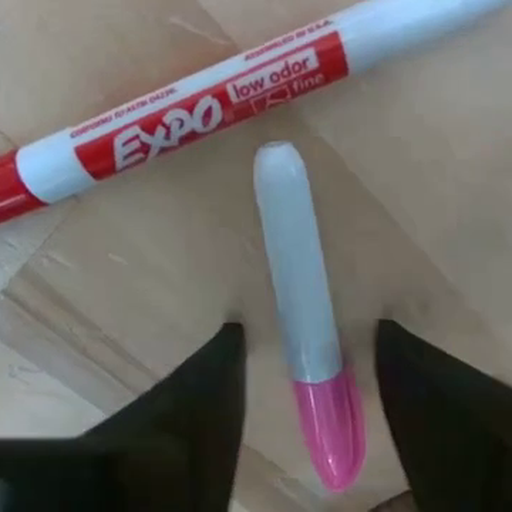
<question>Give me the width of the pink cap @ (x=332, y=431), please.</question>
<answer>0.6 inches.</answer>
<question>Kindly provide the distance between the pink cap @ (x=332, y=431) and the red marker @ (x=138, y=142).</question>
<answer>3.0 inches.</answer>
